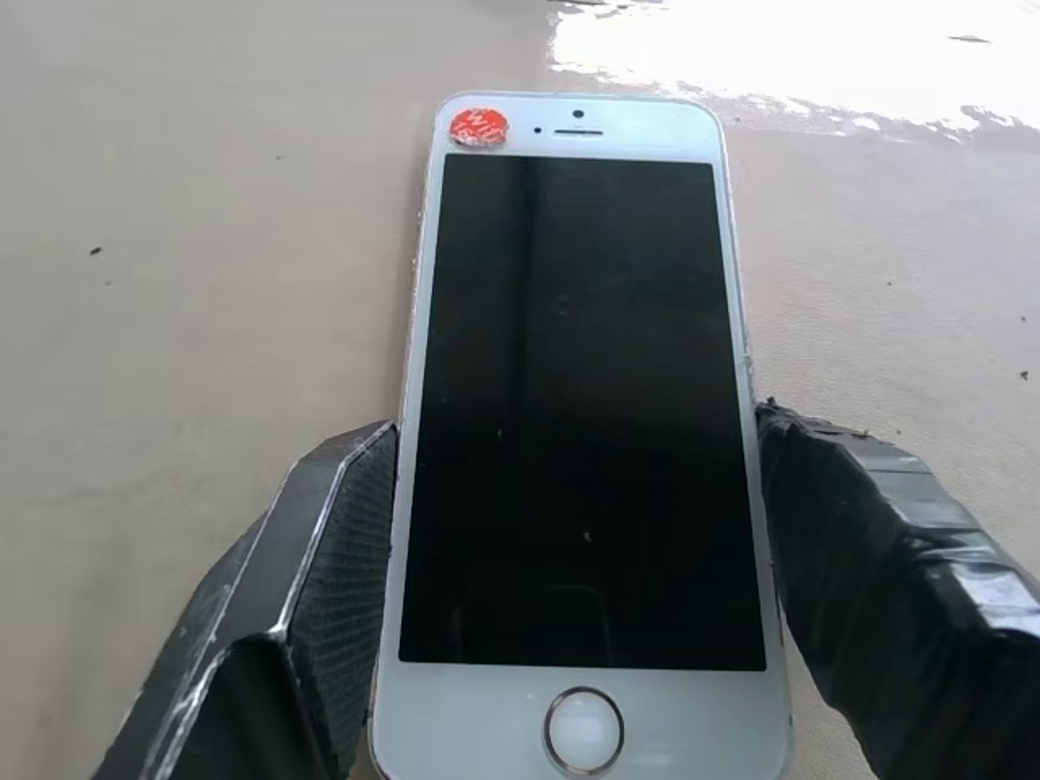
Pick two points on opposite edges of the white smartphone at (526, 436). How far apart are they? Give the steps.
True size: about 5.6 cm
Edge pixels: (400, 436), (756, 436)
Size in pixels = 756 - 400 = 356 px
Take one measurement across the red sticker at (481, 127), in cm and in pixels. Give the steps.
True size: about 1.2 cm
Edge pixels: (449, 127), (507, 127)
Size in pixels = 507 - 449 = 58 px
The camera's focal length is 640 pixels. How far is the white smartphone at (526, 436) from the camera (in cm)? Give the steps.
Distance from the camera = focal length * true size / size in pixels = 640 * 5.6 / 356 = 10.1 cm
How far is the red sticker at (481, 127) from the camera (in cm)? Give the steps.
Distance from the camera = focal length * true size / size in pixels = 640 * 1.2 / 58 = 13.2 cm
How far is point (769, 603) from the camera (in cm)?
9.1
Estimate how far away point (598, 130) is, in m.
0.129
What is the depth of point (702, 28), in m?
0.166
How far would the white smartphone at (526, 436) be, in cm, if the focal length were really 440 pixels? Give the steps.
Distance from the camera = focal length * true size / size in pixels = 440 * 5.6 / 356 = 6.9 cm
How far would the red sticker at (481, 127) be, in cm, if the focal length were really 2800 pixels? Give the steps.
Distance from the camera = focal length * true size / size in pixels = 2800 * 1.2 / 58 = 57.9 cm
